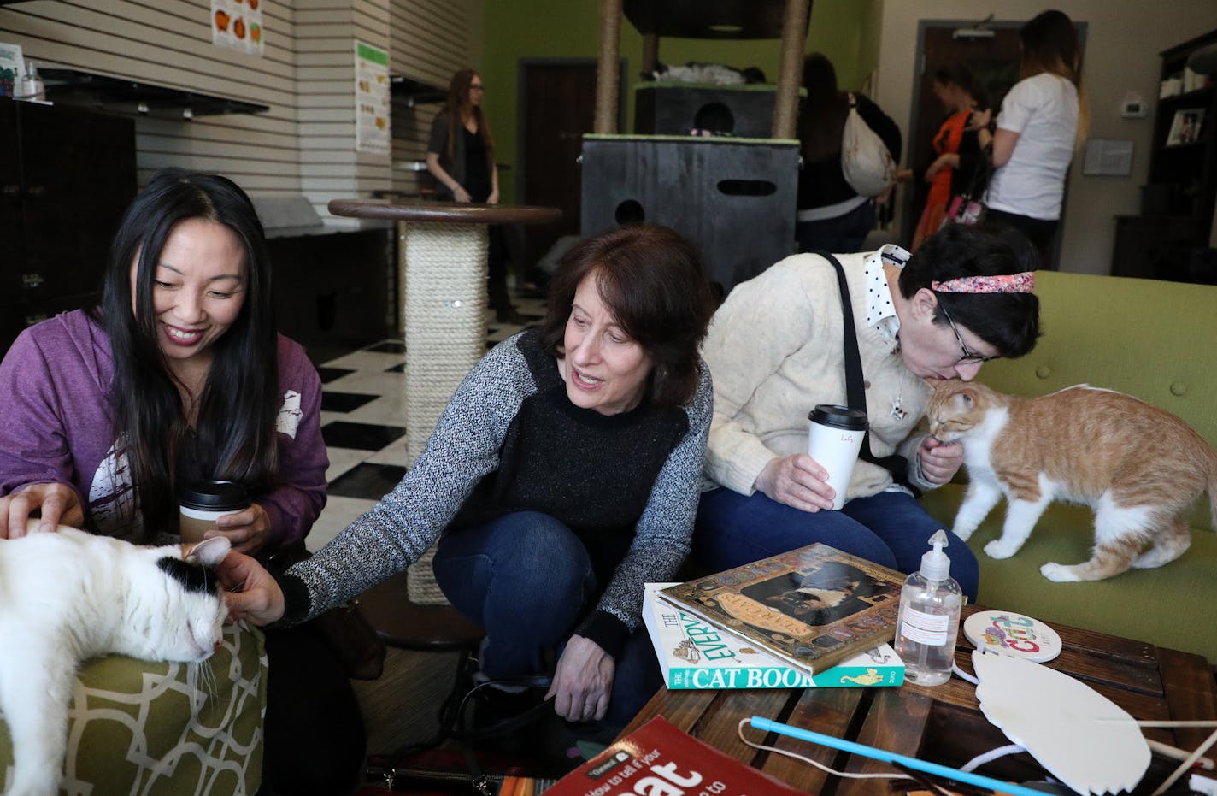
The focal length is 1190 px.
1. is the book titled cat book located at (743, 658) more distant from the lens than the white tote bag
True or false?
false
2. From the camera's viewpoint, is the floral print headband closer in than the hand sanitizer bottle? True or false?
false
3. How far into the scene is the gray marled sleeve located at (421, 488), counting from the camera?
5.1 ft
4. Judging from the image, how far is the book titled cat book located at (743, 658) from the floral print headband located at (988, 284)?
2.5 ft
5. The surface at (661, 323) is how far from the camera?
5.0 ft
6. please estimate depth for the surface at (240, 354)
5.0 ft
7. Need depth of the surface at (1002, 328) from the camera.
5.7 ft
